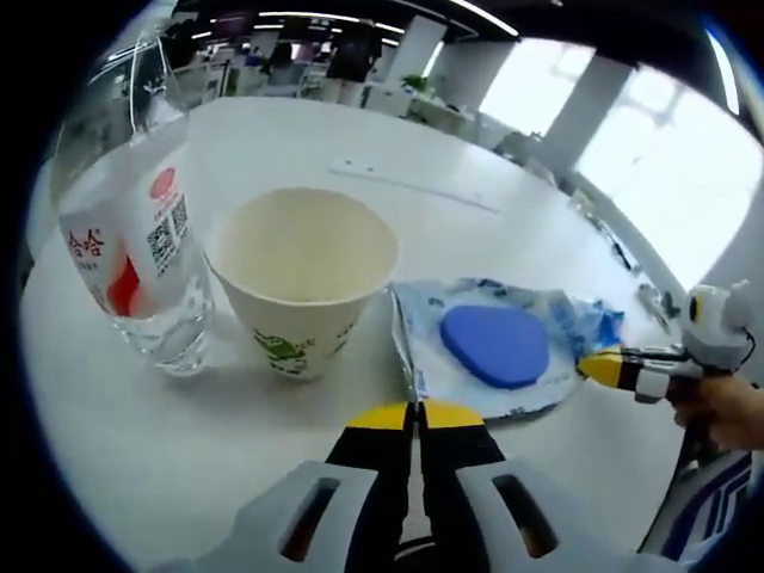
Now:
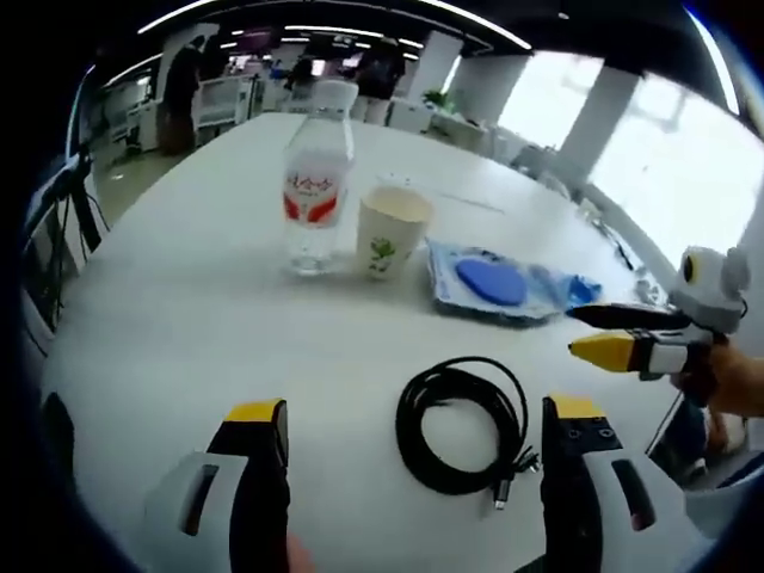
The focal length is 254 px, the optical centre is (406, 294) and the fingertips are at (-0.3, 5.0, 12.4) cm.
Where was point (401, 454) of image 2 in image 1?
out of view
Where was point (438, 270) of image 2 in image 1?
[411, 345]
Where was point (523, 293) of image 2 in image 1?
[544, 354]
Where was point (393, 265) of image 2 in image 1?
[313, 364]
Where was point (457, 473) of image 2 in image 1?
out of view
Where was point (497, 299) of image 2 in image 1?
[507, 380]
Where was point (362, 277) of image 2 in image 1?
[270, 377]
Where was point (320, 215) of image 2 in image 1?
[128, 300]
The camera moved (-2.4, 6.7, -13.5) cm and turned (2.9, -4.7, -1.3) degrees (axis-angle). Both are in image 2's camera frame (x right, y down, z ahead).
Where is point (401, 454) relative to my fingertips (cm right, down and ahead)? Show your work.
Same point in image 1: out of view, so can't triangulate
Depth by eye ≈ 15.4 cm
Right of the camera ≈ -0.3 cm
Down from the camera ≈ 11.3 cm
From the fingertips = (right, down, depth) - fingertips = (-0.3, 11.3, 15.4) - (-0.3, 5.0, 12.4) = (0.0, 6.3, 3.0) cm
Would the fingertips close on that exact spot? no
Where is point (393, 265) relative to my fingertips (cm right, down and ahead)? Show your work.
Same point in image 1: (313, 364)
Lens distortion: small
Corrected for the turn = (313, 364) rotated by (-2.9, 4.7, 1.3) degrees = (333, 374)
Disparity in y = 374 - 265 = 109 px
Pixels from centre = 374 - 294 = 80 px
Depth = (focal length * move down - pixels from centre * move ahead) / disparity = (254 * 6.7 - 80 * (-13.5)) / 109 = (1701.8 - (-1080)) / 109 = 2781.8 / 109 = 25.5 cm
Right of the camera = (x - centre x) * depth / focal length = (393 - 406) * 25.5 / 254 = -1.3 cm
Down from the camera = (y - centre y) * depth / focal length = (265 - 294) * 25.5 / 254 = -2.9 cm
From the fingertips = (right, down, depth) - fingertips = (-1.3, -2.9, 25.5) - (-0.3, 5.0, 12.4) = (-1.0, -7.9, 13.1) cm
Would the fingertips close on that exact spot? no
